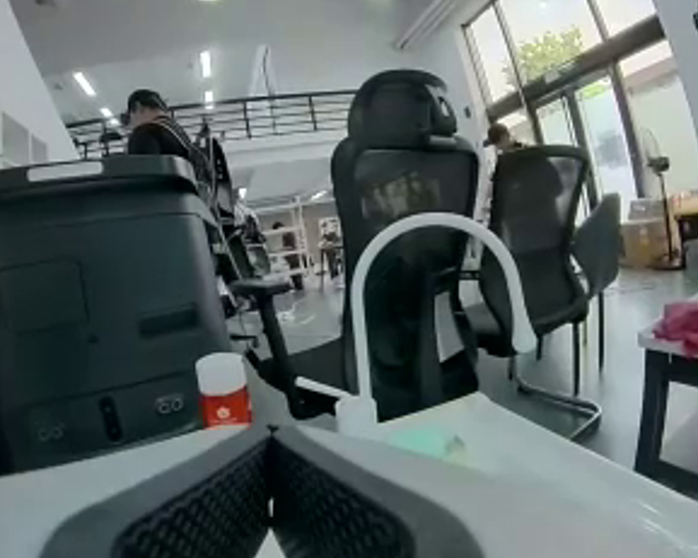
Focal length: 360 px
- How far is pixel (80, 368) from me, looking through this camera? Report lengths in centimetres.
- Close to 52.6 centimetres.
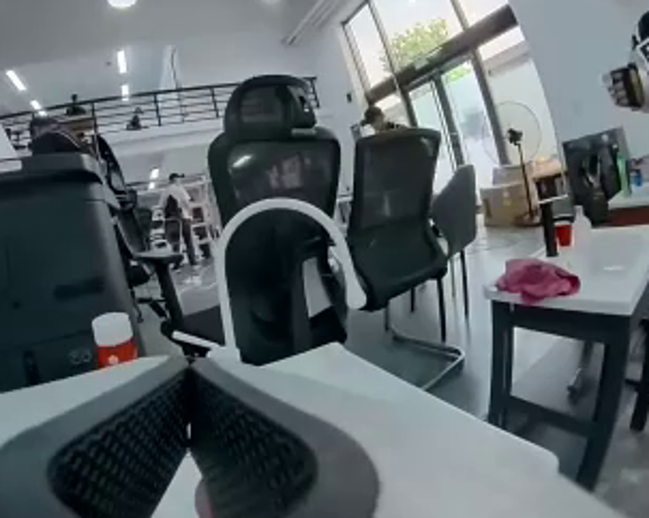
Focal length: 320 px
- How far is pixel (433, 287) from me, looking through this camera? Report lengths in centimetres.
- Close to 242.6 centimetres.
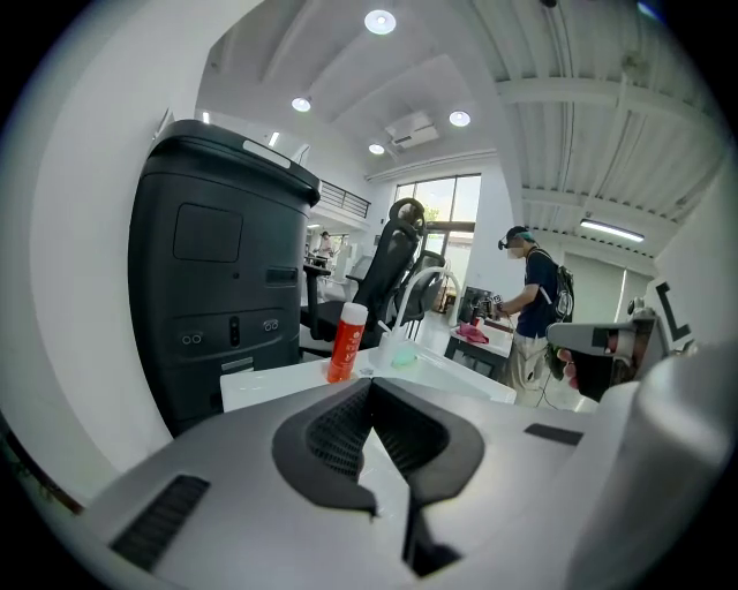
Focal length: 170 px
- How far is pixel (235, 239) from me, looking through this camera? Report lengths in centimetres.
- Close to 35.1 centimetres.
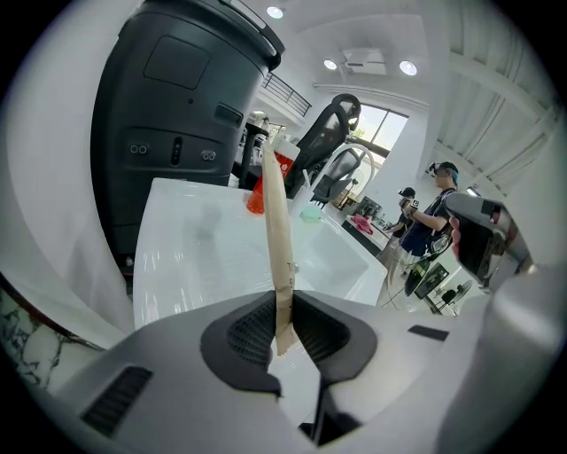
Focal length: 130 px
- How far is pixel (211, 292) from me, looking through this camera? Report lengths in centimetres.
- Close to 14.1 centimetres.
